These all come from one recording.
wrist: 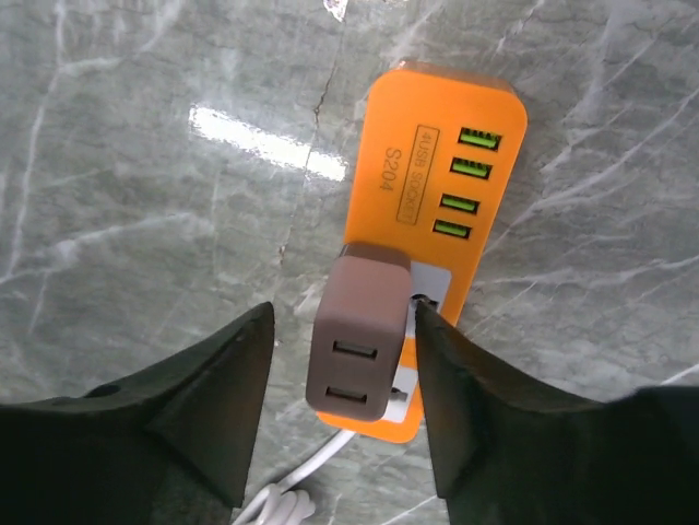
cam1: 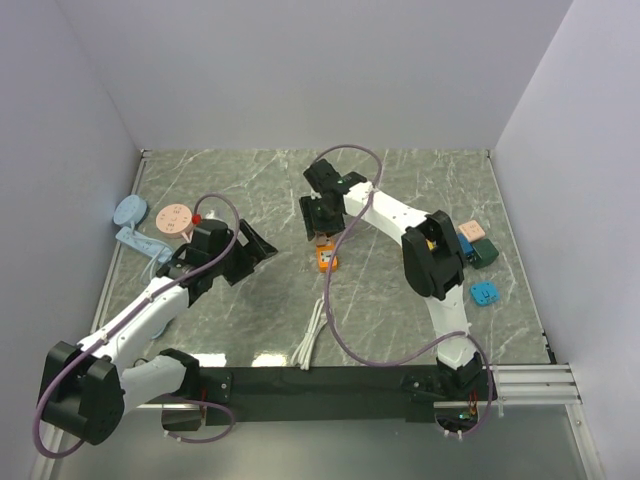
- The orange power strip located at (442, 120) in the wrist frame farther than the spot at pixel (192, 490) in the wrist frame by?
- 4.8 cm.
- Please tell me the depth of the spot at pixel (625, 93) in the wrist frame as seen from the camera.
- 14.3 cm.
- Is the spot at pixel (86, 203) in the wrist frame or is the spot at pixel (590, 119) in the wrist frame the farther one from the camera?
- The spot at pixel (86, 203) in the wrist frame.
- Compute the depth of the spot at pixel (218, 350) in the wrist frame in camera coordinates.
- 10.0 cm.
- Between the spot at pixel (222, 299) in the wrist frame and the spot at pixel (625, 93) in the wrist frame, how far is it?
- 19.3 cm.
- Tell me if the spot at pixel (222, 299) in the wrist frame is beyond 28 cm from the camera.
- Nope.
